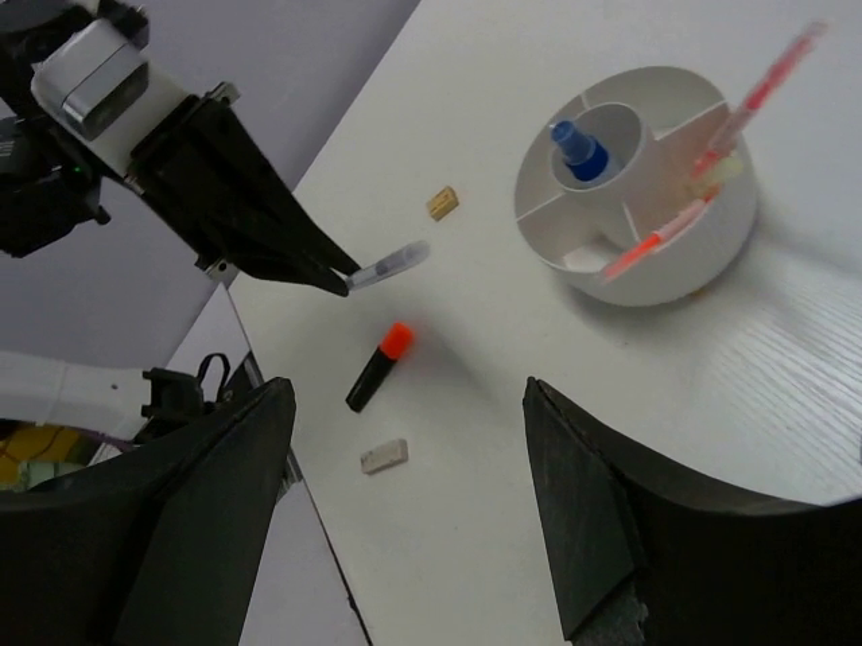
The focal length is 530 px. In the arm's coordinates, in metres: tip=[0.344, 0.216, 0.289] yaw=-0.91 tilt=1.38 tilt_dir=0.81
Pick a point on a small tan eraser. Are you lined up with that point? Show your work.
Small tan eraser: pixel (391, 454)
Going straight down, the gripper lands at: (686, 495)
Offset right in the picture: about -0.257 m
Offset up in the picture: about 0.060 m
Picture right, in the arm's axes = (cos(yaw), sin(yaw)) = (cos(-0.91), sin(-0.91)) = (0.614, -0.790)
Picture up, in the arm's axes = (-sin(yaw), cos(yaw)) = (0.790, 0.614)
Move = offset right * picture right + offset up * picture up = -0.257 * (0.614, -0.790) + 0.060 * (0.790, 0.614) = (-0.110, 0.240) m
Target = tip + move = (0.344, 0.216) + (-0.110, 0.240) = (0.234, 0.456) m
Distance to move = sqrt((-0.110)^2 + 0.240^2) = 0.264 m
Lined up (within 0.02 m)? 0.264 >= 0.02, so no
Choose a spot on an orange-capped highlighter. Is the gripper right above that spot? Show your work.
Orange-capped highlighter: pixel (396, 343)
Going straight down, the gripper lands at: (686, 495)
Offset right in the picture: about -0.247 m
Offset up in the picture: about 0.171 m
Picture right, in the arm's axes = (cos(yaw), sin(yaw)) = (cos(-0.91), sin(-0.91)) = (0.614, -0.790)
Picture up, in the arm's axes = (-sin(yaw), cos(yaw)) = (0.790, 0.614)
Move = offset right * picture right + offset up * picture up = -0.247 * (0.614, -0.790) + 0.171 * (0.790, 0.614) = (-0.017, 0.300) m
Target = tip + move = (0.344, 0.216) + (-0.017, 0.300) = (0.327, 0.516) m
Distance to move = sqrt((-0.017)^2 + 0.300^2) = 0.300 m
Lined up (within 0.02 m)? 0.300 >= 0.02, so no
